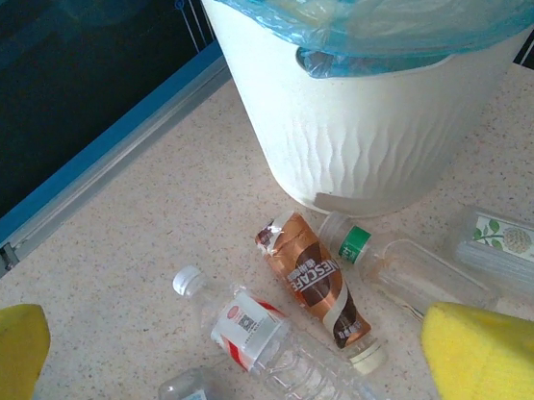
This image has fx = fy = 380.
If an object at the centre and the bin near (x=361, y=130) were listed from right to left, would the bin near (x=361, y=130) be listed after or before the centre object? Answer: before
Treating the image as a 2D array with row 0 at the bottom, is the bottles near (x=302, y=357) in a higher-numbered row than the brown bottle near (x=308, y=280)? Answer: no
